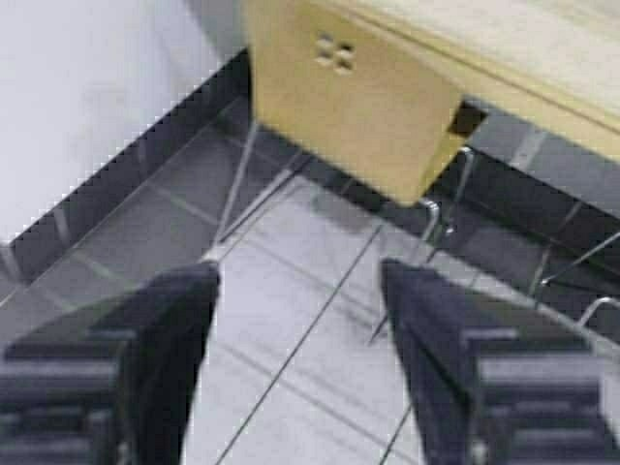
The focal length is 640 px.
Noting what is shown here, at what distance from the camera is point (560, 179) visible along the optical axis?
65.38 inches

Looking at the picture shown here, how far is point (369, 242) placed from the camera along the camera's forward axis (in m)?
1.646

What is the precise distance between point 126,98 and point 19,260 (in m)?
0.428

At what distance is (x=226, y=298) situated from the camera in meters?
1.544

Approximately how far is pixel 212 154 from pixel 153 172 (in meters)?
0.176

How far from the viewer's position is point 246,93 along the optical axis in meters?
1.945

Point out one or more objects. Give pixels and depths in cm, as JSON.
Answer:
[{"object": "tiled floor", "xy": [291, 292], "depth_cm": 157.6}, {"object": "chair", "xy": [349, 108], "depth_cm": 110.4}, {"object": "table", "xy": [504, 47], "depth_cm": 109.6}]

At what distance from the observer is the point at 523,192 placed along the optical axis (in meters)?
1.745

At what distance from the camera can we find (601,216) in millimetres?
1650

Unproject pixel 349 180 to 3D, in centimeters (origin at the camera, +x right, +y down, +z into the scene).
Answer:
(10.8, -19.8, 179.4)

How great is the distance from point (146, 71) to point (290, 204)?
1.654 feet

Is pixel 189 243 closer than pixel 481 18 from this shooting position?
No

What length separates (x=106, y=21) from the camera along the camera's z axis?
4.173 ft

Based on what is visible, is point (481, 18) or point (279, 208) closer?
point (481, 18)

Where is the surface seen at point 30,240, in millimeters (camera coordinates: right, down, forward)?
(-614, -24, 1416)

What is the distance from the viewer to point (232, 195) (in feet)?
5.067

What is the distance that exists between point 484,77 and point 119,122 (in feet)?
2.715
